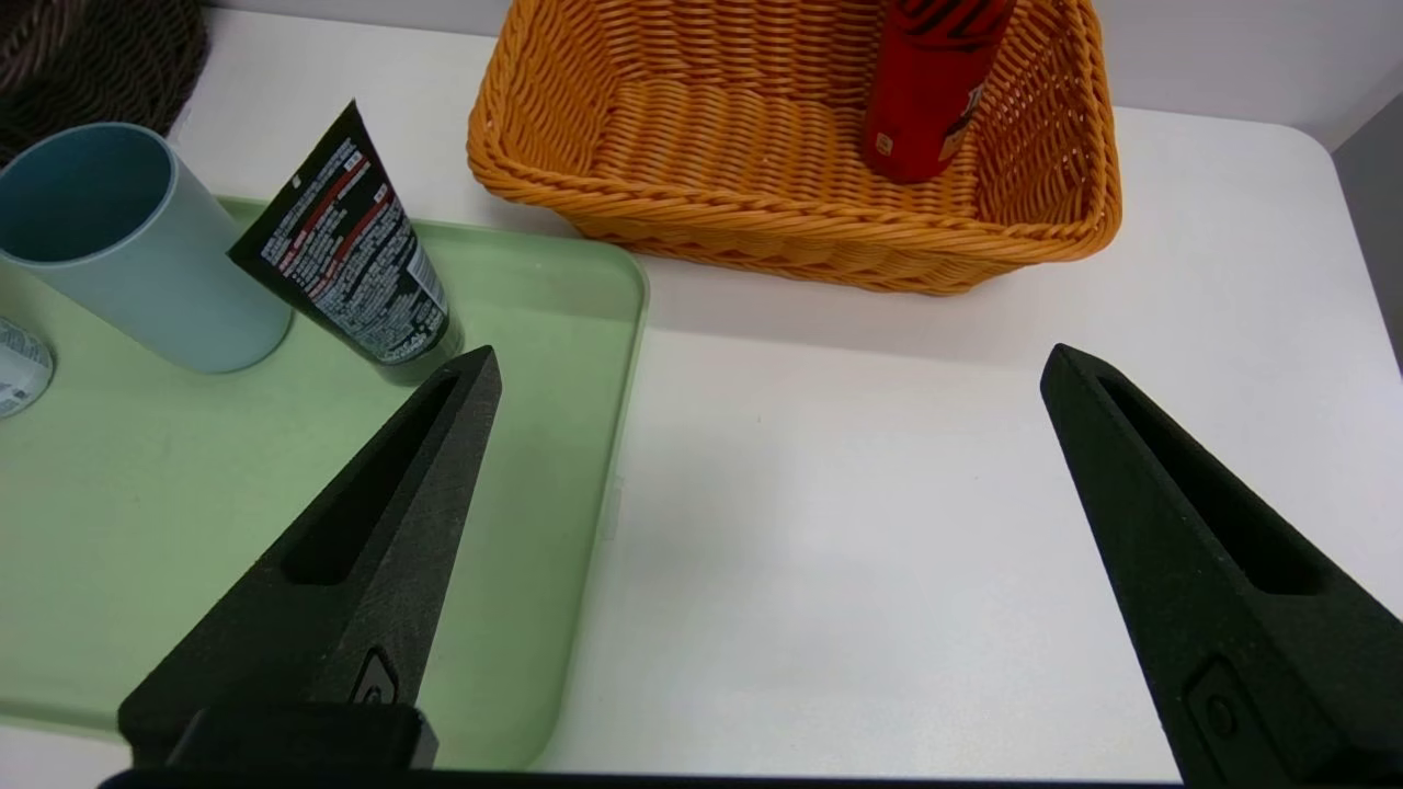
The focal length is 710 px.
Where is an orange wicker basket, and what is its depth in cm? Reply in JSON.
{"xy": [664, 124], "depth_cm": 43.1}
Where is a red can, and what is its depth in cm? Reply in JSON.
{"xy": [943, 34], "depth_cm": 31.8}
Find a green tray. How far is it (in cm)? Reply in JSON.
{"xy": [168, 461], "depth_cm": 34.2}
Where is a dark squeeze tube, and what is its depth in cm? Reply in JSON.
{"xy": [329, 248], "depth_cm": 27.6}
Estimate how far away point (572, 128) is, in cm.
40.0
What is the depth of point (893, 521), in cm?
34.0
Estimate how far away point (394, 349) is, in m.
0.326
